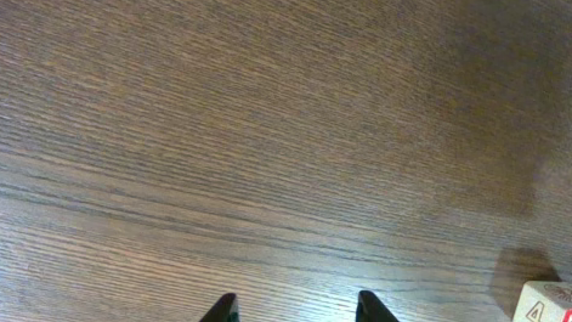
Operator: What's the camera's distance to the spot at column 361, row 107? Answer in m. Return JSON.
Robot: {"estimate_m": 0.191}
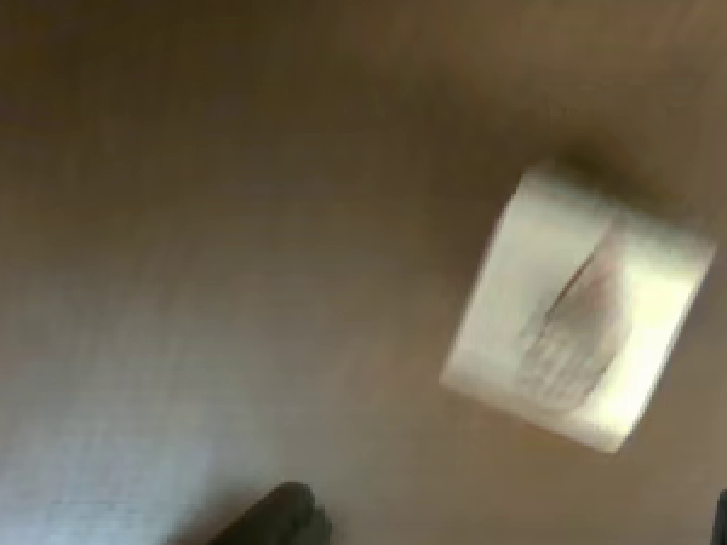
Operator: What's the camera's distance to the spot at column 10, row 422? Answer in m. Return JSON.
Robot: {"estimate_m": 0.192}
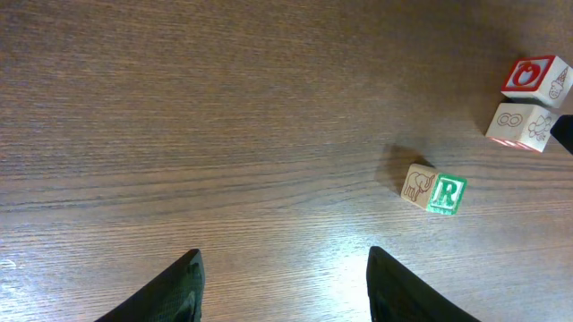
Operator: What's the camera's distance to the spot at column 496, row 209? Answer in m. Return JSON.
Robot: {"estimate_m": 0.278}
